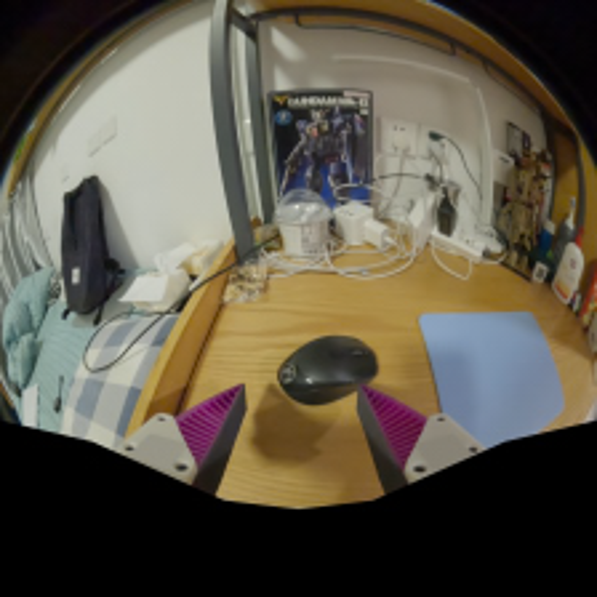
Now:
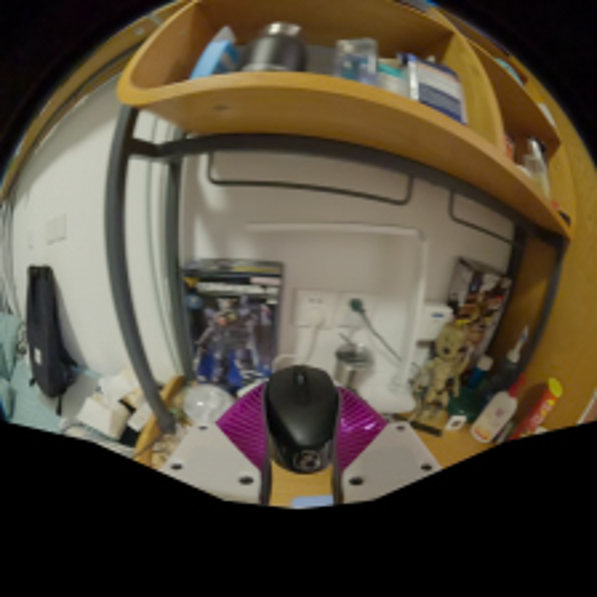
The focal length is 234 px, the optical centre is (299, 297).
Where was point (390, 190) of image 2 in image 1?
[439, 58]
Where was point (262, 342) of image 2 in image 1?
[357, 153]
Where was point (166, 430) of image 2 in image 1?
[247, 256]
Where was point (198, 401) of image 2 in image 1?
[294, 205]
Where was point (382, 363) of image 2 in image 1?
[464, 207]
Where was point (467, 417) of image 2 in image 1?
[548, 269]
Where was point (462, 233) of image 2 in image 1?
[504, 104]
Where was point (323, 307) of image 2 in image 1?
[407, 135]
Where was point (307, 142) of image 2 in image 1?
out of view
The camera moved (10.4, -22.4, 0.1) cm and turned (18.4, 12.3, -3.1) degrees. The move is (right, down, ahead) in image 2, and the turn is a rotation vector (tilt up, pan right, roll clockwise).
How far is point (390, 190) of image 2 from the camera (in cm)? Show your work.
Same point in image 1: (439, 58)
Lens distortion: too large to triangulate
Estimated depth ≈ 41.3 cm
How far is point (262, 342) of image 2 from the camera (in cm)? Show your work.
Same point in image 1: (357, 153)
Lens distortion: too large to triangulate
Estimated depth ≈ 45.1 cm
